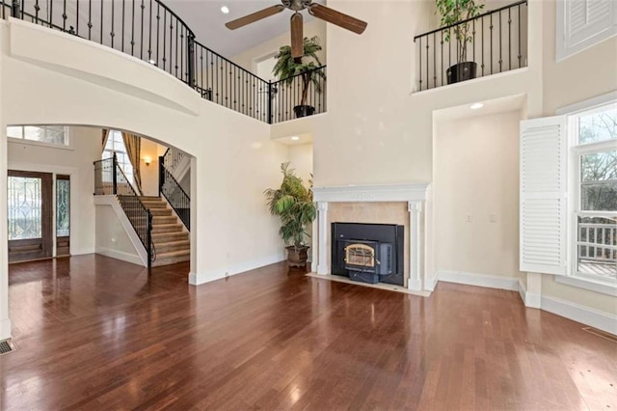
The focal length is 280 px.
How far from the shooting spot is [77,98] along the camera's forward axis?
329cm

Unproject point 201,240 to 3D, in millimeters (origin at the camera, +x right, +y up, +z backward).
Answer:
(-1916, -627, -4945)

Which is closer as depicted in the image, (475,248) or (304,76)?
(475,248)

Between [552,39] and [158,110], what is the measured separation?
5.50m

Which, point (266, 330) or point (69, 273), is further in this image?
point (69, 273)

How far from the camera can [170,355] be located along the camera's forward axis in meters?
2.57

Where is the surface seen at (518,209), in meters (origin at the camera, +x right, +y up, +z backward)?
(3.34, -0.07, -4.42)

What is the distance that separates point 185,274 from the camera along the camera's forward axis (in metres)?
5.59

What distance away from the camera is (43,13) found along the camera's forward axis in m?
6.46

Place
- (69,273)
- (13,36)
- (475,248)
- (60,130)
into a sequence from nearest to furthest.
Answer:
(13,36) → (475,248) → (69,273) → (60,130)

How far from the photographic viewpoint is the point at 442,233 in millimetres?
5117

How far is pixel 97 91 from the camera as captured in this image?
3.46 meters

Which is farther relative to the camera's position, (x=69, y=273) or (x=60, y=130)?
(x=60, y=130)

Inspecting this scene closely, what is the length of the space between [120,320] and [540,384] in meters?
4.25

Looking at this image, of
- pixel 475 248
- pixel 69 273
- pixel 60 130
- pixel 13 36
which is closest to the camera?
pixel 13 36

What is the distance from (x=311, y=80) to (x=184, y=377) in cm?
598

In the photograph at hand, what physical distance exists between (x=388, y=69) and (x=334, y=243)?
3284 mm

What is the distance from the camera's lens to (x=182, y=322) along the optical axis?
329cm

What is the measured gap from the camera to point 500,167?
4574 mm

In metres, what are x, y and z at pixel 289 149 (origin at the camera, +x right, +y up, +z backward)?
(-0.49, 1.46, -7.17)

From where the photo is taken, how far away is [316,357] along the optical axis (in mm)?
2525

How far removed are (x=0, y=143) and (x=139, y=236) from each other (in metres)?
4.25

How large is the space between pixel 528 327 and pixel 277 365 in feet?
9.42
